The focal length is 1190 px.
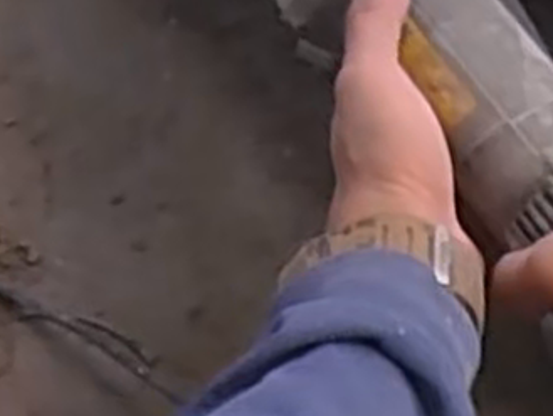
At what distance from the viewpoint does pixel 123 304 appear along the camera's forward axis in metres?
0.691

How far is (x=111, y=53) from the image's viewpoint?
74.6 cm

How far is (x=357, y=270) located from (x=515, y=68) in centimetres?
10.8

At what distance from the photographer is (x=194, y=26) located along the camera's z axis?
0.758 metres

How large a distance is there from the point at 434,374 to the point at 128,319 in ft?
1.176

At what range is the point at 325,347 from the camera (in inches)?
13.95

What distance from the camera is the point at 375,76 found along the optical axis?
436mm

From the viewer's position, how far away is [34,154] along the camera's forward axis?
723 millimetres

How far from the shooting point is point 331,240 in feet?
1.354

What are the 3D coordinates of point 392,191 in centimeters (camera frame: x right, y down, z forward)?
(3.9, -0.6, 41.7)

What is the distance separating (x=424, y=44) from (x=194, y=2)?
33.2cm

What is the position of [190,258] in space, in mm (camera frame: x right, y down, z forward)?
(-51, 30, 702)

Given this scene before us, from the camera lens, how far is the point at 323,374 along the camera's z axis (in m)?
0.343

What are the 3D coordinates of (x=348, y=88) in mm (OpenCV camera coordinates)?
(26, -44, 438)

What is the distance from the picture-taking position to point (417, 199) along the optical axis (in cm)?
41.5

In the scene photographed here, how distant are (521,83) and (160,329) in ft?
1.022
